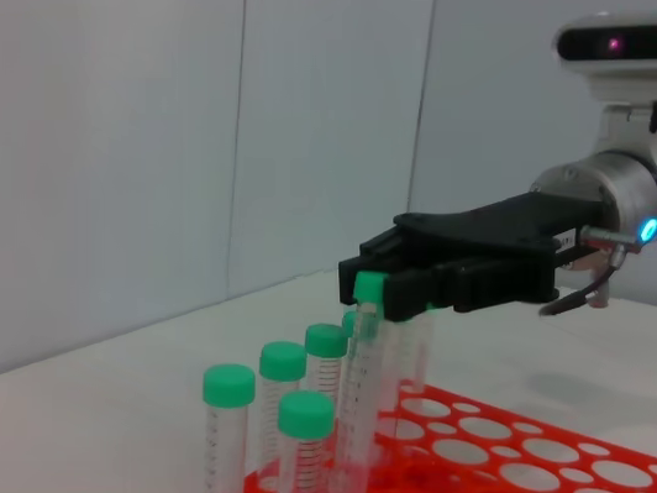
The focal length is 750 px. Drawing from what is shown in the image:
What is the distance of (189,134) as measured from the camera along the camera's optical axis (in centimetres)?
65.2

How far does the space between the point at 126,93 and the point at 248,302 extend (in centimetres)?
25.7

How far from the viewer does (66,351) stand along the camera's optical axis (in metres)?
0.593

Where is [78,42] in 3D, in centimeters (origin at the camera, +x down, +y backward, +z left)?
(-14.6, -53.9, 17.9)

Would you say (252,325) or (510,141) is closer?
(252,325)

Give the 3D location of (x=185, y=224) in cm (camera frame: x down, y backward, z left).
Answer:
(-2.0, -67.4, 12.9)

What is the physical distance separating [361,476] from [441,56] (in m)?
0.748

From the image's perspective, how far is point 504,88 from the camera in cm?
94.2

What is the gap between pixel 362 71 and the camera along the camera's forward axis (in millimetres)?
859

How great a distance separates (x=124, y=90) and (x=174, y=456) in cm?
28.8

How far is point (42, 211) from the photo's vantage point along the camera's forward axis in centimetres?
54.6

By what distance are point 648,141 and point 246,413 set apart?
28.6 cm

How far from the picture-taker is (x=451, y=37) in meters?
0.964

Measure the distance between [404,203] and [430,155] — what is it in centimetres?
7.2

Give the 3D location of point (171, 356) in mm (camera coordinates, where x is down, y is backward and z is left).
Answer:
(89, -601, 127)

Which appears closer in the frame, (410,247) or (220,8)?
(410,247)

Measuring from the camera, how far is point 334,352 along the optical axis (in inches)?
13.97

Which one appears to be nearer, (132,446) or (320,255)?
(132,446)

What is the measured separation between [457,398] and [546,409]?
0.528 feet

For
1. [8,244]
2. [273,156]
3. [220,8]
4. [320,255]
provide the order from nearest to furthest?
[8,244] → [220,8] → [273,156] → [320,255]

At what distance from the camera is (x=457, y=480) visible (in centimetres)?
36.3

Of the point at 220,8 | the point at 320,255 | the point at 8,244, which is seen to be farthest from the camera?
the point at 320,255

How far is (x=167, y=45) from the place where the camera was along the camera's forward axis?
1.999 ft
